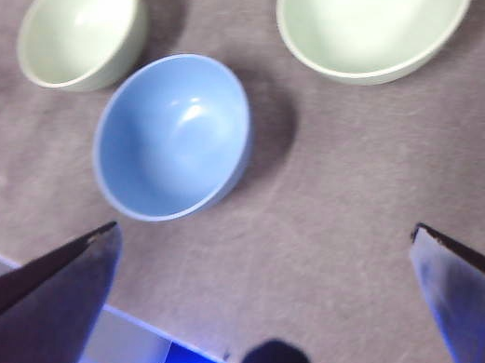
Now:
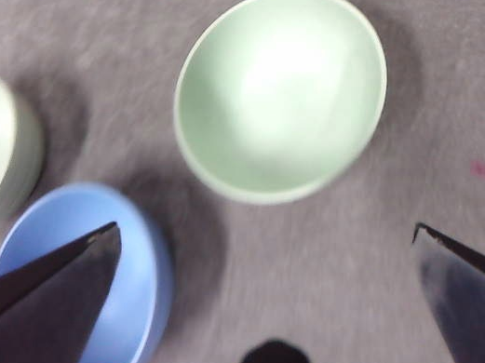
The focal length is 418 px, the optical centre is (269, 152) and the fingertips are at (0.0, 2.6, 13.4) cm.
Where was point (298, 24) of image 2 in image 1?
out of view
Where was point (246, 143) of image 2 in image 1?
[329, 46]
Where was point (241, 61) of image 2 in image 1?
out of view
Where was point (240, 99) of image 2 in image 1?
[329, 10]
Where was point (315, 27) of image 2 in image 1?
out of view
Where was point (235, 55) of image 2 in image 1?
out of view
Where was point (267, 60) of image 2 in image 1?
out of view
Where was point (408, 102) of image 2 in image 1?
[477, 29]
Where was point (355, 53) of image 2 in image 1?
out of view
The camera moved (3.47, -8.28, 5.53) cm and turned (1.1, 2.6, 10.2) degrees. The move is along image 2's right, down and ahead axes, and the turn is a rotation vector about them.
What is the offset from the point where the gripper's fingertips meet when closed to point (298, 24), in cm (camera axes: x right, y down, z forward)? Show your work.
Match in image 1: out of view, so can't triangulate
Estimated depth ~ 28.9 cm
Right of the camera = (x - centre x) * depth / focal length = (298 - 269) * 28.9 / 418 = 2.0 cm
Down from the camera = (y - centre y) * depth / focal length = (24 - 152) * 28.9 / 418 = -8.8 cm
Offset = (right, down, depth) - fingertips = (2.0, -8.8, 28.9) - (0.0, 2.6, 13.4) = (2.0, -11.4, 15.5) cm
Is that point where the fingertips would close? no
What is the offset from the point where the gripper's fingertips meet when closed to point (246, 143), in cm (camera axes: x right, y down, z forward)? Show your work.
Match in image 1: (329, 46)
Lens distortion: small
Corrected for the turn = (329, 46) rotated by (-1.1, -2.6, -10.2) degrees = (291, 48)
Disparity in y = 48 - 143 = -95 px
Pixels from centre = 48 - 152 = -104 px
Depth = (focal length * move down - pixels from centre * move ahead) / disparity = (418 * (-8.28) - (-104) * 5.53) / (-95) = (-3461.04 - (-575.12)) / (-95) = -2885.92 / (-95) = 30.4 cm
Right of the camera = (x - centre x) * depth / focal length = (246 - 269) * 30.4 / 418 = -1.7 cm
Down from the camera = (y - centre y) * depth / focal length = (143 - 152) * 30.4 / 418 = -0.7 cm
Offset = (right, down, depth) - fingertips = (-1.7, -0.7, 30.4) - (0.0, 2.6, 13.4) = (-1.7, -3.3, 17.0) cm
Is that point where the fingertips would close? no
